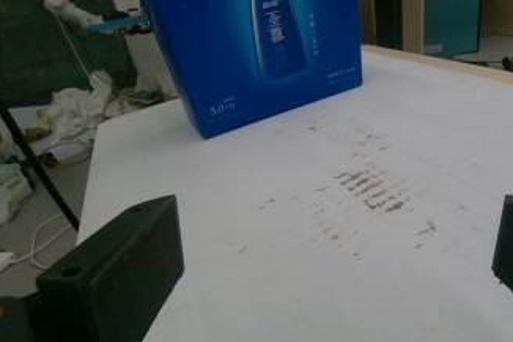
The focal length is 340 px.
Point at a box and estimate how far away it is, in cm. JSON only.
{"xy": [262, 55], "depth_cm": 41.7}
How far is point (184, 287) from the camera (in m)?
0.23
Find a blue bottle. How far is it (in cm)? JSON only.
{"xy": [277, 38], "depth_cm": 41.6}
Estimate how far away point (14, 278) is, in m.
1.35
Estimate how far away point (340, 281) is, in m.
0.21
